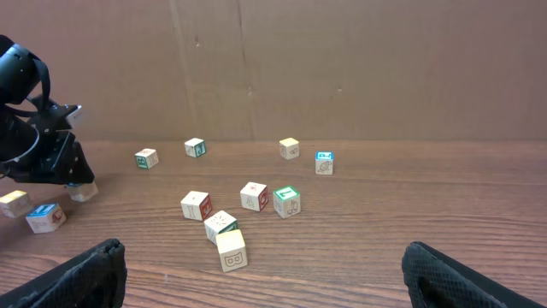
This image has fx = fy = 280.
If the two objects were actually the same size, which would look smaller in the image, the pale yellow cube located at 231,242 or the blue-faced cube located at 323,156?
the blue-faced cube
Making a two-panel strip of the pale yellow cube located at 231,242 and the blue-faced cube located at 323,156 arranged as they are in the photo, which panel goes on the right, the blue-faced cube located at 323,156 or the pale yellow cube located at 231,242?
the blue-faced cube
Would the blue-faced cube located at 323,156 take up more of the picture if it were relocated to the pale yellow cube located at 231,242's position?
yes
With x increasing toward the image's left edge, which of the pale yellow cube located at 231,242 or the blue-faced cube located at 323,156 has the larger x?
the pale yellow cube
